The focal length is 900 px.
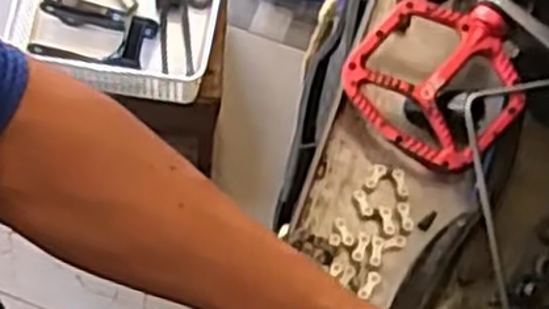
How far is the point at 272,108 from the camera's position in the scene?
65.30 inches

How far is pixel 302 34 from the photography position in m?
1.673

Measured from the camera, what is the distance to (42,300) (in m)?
1.431

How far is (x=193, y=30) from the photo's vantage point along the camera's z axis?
1.174m

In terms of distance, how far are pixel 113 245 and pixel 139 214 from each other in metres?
0.021

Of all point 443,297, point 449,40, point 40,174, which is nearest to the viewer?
point 40,174

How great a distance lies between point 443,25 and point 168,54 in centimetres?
55.5

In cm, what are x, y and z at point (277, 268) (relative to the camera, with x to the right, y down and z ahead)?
(0.1, 5.8, 45.6)

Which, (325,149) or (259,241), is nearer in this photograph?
(259,241)

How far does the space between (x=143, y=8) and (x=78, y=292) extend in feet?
1.708

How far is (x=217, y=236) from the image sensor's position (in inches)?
17.84

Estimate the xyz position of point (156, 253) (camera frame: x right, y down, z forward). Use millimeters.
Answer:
(-59, 49, 449)

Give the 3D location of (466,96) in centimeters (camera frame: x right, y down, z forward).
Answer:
(13.3, -4.0, 64.3)

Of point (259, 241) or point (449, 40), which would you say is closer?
point (259, 241)

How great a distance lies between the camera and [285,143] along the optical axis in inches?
65.24

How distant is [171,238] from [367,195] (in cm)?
22.5

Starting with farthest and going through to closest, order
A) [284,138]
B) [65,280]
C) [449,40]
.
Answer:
[284,138] > [65,280] > [449,40]

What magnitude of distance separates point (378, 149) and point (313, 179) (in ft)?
0.179

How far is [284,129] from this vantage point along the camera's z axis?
1.652 metres

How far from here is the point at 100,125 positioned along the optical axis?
17.03 inches

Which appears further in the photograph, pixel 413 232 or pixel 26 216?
pixel 413 232

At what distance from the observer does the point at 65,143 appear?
16.83 inches

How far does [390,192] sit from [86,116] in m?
0.276
